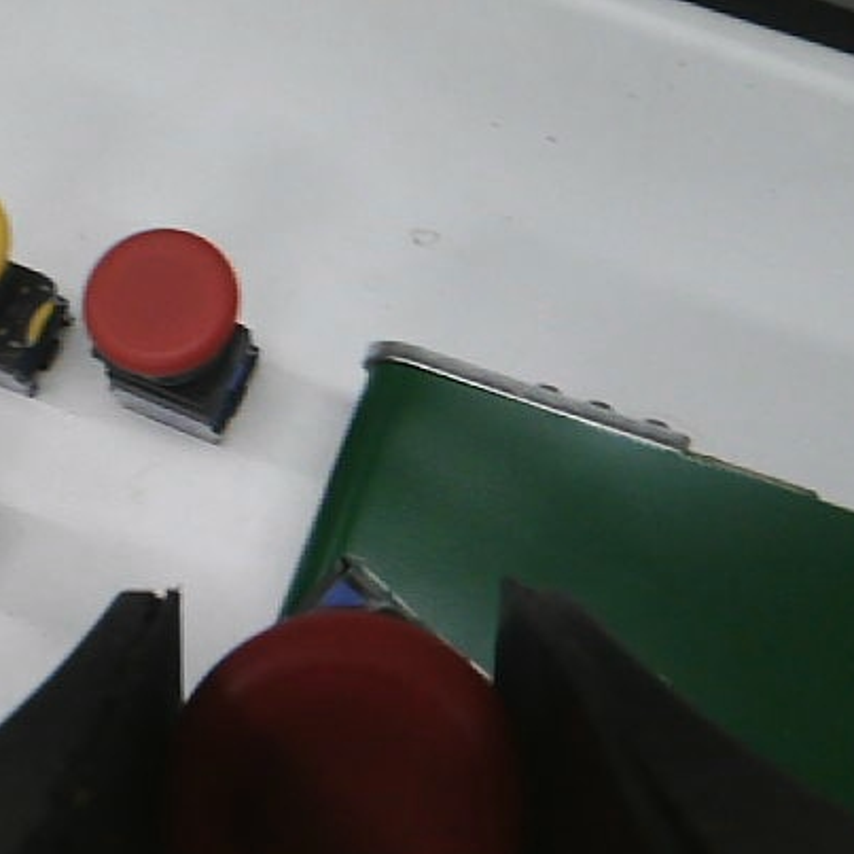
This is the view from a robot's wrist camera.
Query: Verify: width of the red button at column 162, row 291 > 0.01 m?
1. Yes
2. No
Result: 1.
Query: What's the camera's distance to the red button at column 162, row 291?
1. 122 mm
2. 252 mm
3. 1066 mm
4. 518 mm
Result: 2.
